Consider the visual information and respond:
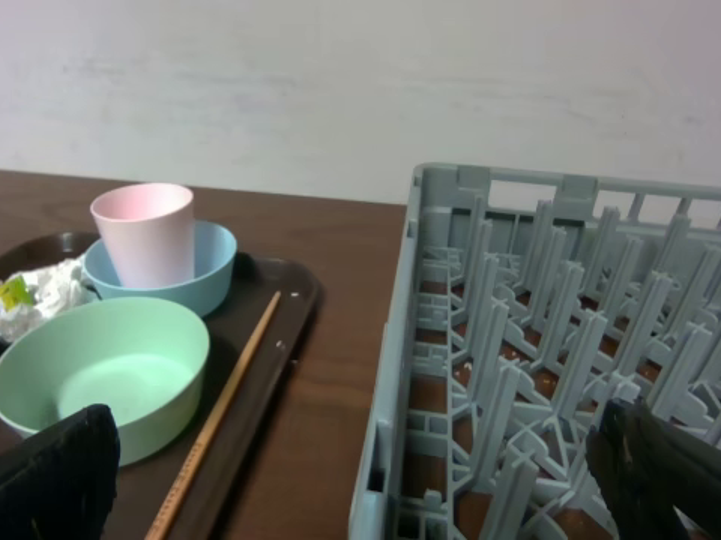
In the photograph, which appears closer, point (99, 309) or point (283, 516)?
point (283, 516)

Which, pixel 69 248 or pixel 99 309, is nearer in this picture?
pixel 99 309

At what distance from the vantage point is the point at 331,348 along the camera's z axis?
14.59 inches

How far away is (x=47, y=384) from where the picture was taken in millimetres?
291

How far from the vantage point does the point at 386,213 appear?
0.591 meters

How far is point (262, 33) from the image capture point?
0.539 metres

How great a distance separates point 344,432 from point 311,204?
1.168ft

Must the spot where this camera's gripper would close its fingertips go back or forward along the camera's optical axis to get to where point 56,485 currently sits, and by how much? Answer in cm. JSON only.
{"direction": "back", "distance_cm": 2.1}

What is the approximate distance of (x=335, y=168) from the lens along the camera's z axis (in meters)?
0.603

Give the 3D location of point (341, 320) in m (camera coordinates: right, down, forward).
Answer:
(-0.016, 0.041, 0.403)

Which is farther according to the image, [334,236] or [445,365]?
[334,236]

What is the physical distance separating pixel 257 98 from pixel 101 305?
0.346 meters

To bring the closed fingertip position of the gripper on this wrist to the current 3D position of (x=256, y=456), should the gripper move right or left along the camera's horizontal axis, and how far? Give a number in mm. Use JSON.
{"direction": "left", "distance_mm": 59}

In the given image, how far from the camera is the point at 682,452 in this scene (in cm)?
7.5

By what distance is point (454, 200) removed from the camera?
456 millimetres

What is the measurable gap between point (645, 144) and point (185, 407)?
531mm

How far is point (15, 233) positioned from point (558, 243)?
547mm

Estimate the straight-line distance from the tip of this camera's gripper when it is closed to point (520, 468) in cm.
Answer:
14.3

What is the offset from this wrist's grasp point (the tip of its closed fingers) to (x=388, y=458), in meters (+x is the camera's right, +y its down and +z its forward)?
(0.012, 0.031, 0.074)

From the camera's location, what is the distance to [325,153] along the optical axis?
1.953ft

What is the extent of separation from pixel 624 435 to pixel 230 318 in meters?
0.342

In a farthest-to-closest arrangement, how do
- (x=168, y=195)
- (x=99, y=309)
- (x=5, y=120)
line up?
(x=5, y=120) → (x=168, y=195) → (x=99, y=309)

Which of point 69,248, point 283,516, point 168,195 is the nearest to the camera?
point 283,516

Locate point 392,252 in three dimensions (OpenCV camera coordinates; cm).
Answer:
(3.3, -1.8, 50.5)

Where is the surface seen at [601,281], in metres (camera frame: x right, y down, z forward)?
(0.216, 0.010, 0.441)

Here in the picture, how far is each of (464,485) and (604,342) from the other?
7.86 inches

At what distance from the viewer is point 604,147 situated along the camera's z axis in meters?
0.543
